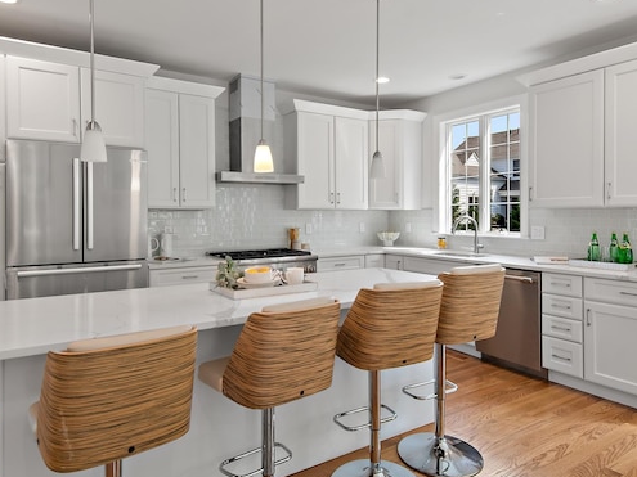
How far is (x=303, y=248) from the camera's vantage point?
4984 mm

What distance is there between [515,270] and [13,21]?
422 cm

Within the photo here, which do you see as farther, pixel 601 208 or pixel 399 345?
pixel 601 208

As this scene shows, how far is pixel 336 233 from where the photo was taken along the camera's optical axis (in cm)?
556

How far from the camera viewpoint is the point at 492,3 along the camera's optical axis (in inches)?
118

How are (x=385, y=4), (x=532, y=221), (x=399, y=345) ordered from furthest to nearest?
(x=532, y=221) > (x=385, y=4) > (x=399, y=345)

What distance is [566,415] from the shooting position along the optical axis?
3077mm

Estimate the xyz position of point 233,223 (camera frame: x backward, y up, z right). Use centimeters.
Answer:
(-477, 16, -87)

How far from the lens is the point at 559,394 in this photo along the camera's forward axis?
136 inches

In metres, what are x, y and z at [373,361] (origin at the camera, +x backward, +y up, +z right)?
(-1.99, -0.52, 0.23)

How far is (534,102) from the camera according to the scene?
394 cm

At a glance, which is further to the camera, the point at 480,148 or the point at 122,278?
the point at 480,148

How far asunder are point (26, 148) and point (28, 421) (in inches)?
87.1

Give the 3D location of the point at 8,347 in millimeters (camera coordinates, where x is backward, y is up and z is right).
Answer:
(-1448, -340, -967)

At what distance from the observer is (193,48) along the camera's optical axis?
149 inches

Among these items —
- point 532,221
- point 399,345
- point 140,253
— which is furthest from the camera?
point 532,221

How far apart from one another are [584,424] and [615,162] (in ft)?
6.08

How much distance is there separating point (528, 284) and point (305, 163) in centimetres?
247

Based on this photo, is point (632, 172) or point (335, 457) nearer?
point (335, 457)

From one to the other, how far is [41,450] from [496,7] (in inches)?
133

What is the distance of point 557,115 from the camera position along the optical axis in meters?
3.76

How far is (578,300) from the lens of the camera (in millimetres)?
3410

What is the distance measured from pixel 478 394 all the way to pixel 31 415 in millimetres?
2895
